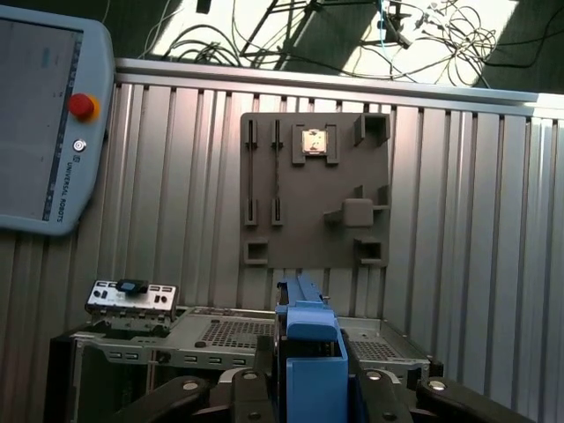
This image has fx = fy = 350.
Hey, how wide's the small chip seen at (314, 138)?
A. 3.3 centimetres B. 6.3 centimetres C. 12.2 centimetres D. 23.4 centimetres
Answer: A
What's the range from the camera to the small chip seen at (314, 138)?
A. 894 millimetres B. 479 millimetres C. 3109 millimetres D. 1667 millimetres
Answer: B
